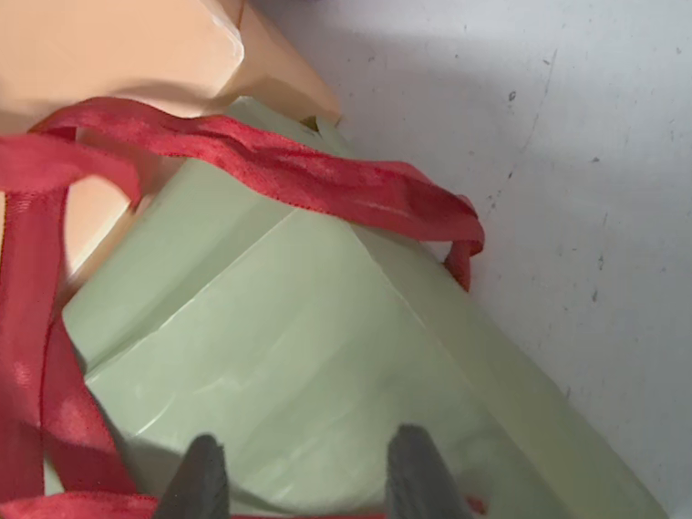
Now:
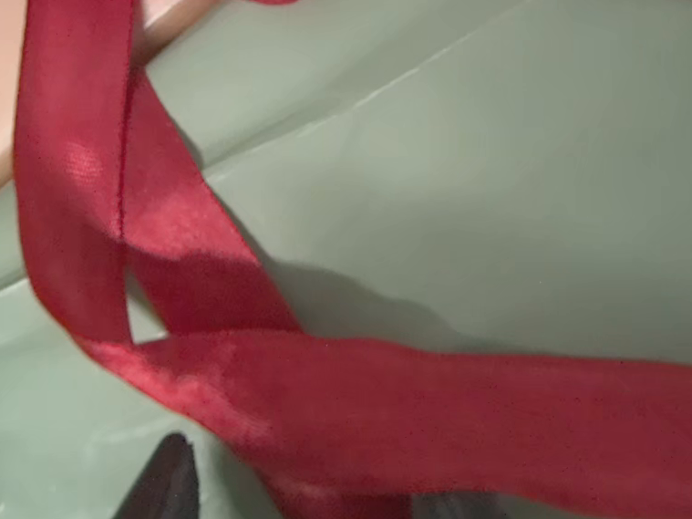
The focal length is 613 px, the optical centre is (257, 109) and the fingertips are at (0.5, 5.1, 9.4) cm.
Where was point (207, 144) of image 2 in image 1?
[90, 357]
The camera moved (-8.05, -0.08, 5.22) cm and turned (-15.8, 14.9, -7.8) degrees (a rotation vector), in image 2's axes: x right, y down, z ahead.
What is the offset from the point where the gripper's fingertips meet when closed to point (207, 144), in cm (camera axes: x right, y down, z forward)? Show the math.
Same point in image 1: (90, 357)
Lens distortion: small
Without the rotation = (90, 357) rotated by (15.8, -14.9, 7.8) degrees = (-104, 156)
Shift in x = -104 - 207 = -311 px
Pixels from centre = -104 - 257 = -361 px
Depth = (focal length * move right - pixels from centre * move ahead) / shift = (613 * (-8.05) - (-361) * 5.22) / (-311) = (-4934.65 - (-1884.42)) / (-311) = -3050.23 / (-311) = 9.8 cm
Right of the camera = (x - centre x) * depth / focal length = (207 - 257) * 9.8 / 613 = -0.8 cm
Down from the camera = (y - centre y) * depth / focal length = (144 - 109) * 9.8 / 613 = 0.6 cm
Offset = (right, down, depth) - fingertips = (-0.8, 0.6, 9.8) - (0.5, 5.1, 9.4) = (-1.3, -4.5, 0.4) cm
If I closed now, would that point be between the fingertips? no
